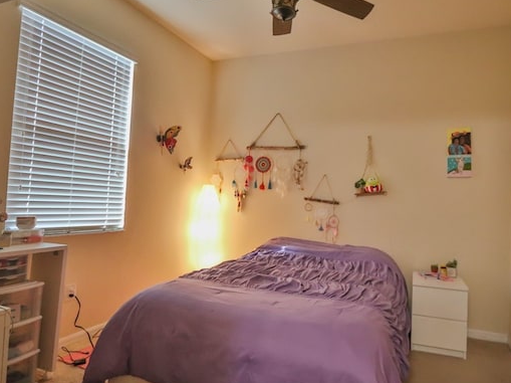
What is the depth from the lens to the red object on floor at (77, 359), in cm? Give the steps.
Opposite edges: (57, 356), (90, 356)
True size parallel to the image plane ≈ 23.2 cm
Apparent size = 90 − 57 = 33 px
Focal length ≈ 320 px
Depth = focal length × true size ÷ apparent size = 320 × 23.2 ÷ 33 = 225.0 cm
